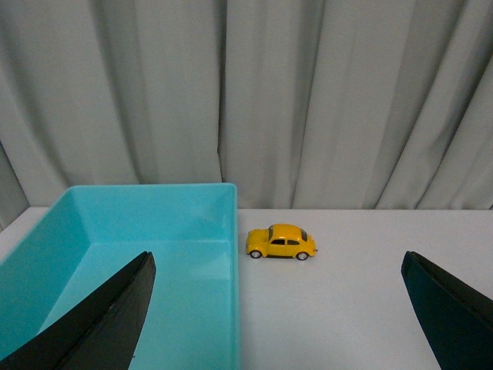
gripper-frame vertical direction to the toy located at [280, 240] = down
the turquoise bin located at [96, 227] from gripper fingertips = 44 centimeters
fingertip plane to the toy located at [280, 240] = 27 centimeters
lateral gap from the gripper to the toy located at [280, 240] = 4 centimeters to the right
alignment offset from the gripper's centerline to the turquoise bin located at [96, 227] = 24 centimeters to the left, then 22 centimeters down
